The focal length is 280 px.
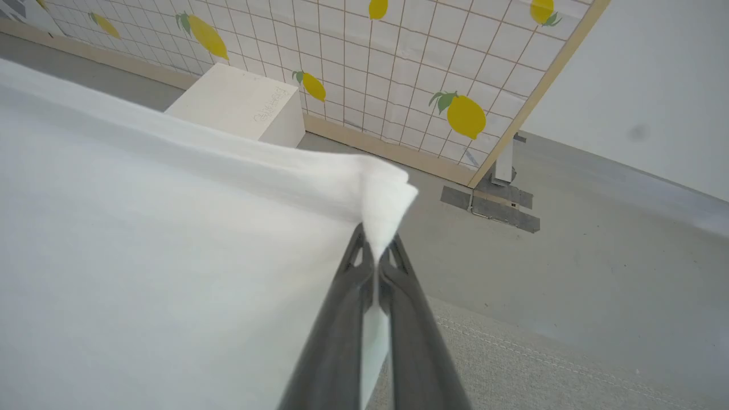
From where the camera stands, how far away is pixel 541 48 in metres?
0.41

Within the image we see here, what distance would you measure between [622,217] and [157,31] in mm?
1279

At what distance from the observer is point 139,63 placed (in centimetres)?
77.7

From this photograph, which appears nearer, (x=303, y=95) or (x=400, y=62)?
(x=400, y=62)

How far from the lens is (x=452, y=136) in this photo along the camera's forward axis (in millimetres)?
605

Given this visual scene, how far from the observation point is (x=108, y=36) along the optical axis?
2.382 feet

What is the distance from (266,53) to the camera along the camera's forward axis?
1.969 feet

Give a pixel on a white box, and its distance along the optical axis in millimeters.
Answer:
[238, 105], 606 millimeters

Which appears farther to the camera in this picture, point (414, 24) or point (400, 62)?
point (400, 62)

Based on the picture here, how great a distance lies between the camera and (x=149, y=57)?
74.5 centimetres

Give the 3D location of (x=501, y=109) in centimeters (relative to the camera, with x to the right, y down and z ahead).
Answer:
(25.2, -17.2, 51.2)

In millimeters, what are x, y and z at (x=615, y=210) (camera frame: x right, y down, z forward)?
(686, 18, 749)

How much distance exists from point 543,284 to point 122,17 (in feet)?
3.86

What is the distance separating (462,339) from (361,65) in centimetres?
50.2

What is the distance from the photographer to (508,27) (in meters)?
0.40

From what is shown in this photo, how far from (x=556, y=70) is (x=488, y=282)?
1.383ft

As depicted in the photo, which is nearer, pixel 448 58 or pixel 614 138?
pixel 448 58

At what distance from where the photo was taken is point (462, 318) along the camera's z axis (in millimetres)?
250
